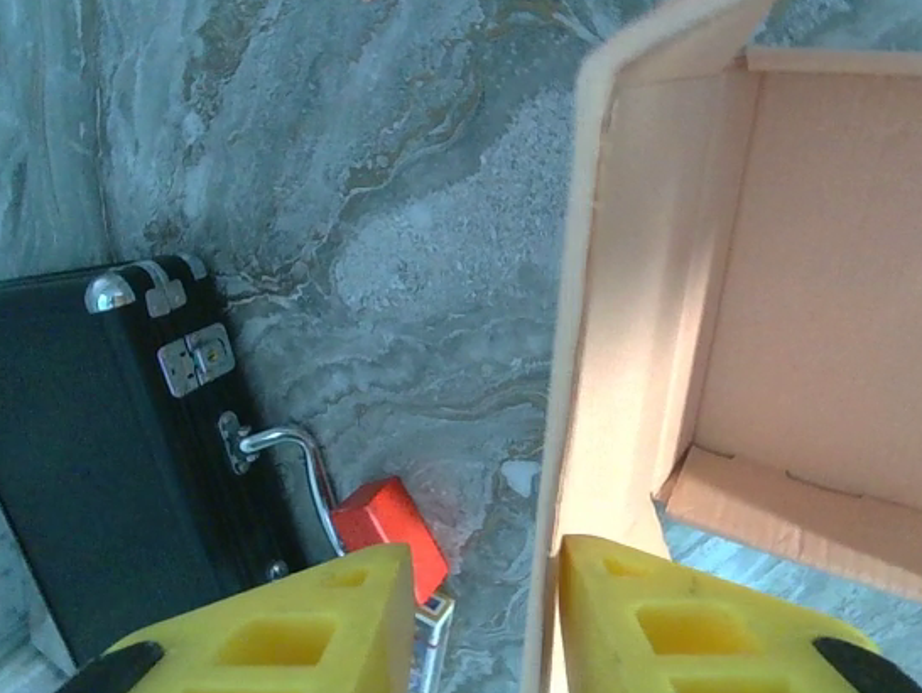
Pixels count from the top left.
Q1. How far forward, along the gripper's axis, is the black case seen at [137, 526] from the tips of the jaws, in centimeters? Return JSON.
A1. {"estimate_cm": 20.5}

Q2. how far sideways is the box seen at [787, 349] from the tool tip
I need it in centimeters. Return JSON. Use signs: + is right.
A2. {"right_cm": 10.5}

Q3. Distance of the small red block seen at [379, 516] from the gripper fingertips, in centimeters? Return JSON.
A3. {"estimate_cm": 24.5}

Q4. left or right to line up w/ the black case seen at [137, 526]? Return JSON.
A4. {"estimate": "left"}

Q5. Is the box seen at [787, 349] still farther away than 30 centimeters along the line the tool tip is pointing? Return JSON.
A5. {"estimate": false}

